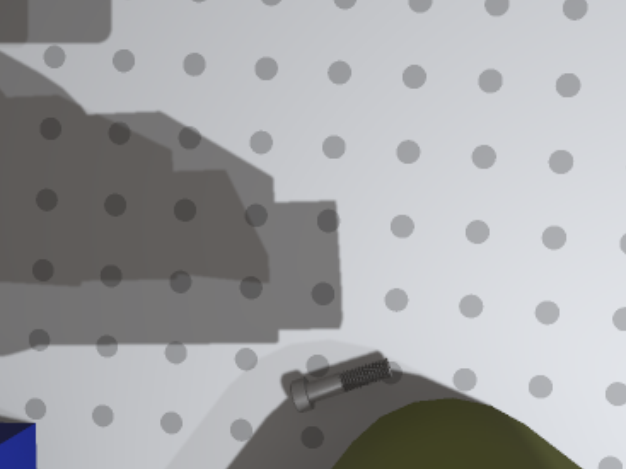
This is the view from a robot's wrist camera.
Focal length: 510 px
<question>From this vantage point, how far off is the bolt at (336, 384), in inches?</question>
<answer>7.4 in.</answer>
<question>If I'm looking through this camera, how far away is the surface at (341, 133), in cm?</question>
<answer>19.6 cm.</answer>
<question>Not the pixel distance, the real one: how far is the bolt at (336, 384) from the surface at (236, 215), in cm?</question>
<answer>7.6 cm.</answer>
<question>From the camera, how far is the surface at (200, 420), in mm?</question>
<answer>204 mm.</answer>
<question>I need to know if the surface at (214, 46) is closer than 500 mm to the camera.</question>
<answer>Yes.</answer>
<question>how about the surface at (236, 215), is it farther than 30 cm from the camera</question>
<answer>No.</answer>
